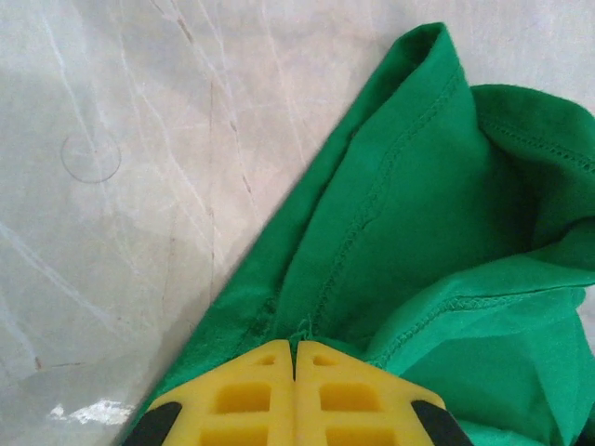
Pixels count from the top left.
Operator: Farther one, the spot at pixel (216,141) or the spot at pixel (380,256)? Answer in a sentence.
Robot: That's the spot at pixel (380,256).
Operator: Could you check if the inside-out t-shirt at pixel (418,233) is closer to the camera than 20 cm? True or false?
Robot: True
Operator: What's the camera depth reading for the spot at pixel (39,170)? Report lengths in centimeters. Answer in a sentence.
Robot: The spot at pixel (39,170) sits about 7.1 cm away.
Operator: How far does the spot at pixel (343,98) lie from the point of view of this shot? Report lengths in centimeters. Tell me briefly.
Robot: Approximately 11.3 cm.
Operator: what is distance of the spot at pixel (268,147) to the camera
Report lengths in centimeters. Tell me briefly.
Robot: About 10.1 cm from the camera.
